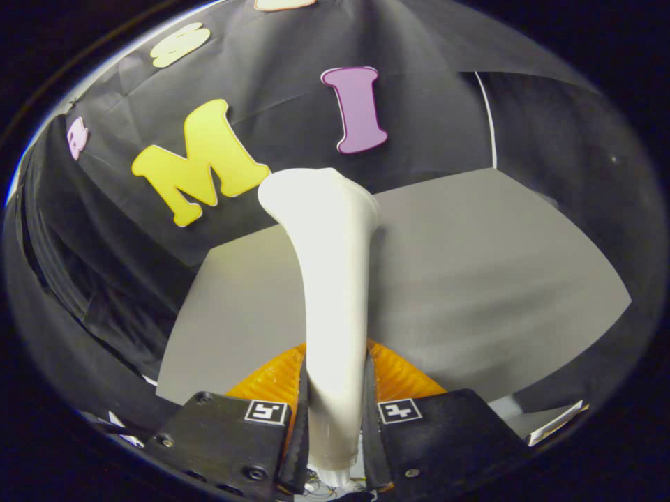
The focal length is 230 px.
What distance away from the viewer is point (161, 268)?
25.2 centimetres

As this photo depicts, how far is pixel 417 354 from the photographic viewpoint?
0.422 ft

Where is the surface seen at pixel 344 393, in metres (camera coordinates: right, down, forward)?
(0.004, 0.081, 0.090)

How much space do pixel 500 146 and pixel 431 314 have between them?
0.64m

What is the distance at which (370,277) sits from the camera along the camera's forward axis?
0.20m

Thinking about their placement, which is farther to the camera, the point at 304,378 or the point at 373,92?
the point at 373,92

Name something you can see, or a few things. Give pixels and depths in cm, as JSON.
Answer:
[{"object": "grey table", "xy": [478, 279], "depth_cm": 15.4}, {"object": "white garment steamer", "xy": [332, 279], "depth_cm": 12.4}]

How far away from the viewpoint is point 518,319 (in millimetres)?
111

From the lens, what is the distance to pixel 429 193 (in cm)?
27.5

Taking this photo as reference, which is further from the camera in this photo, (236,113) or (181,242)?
(181,242)

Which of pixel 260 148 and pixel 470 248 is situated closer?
pixel 470 248

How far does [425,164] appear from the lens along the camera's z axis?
0.58m

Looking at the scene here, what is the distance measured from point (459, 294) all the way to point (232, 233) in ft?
2.33

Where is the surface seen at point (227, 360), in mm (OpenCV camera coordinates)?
(-103, 119, 170)

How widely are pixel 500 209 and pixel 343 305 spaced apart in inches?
8.83

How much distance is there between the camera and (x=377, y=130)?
514 millimetres

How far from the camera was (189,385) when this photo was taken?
0.15 metres

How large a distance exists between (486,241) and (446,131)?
0.52 metres
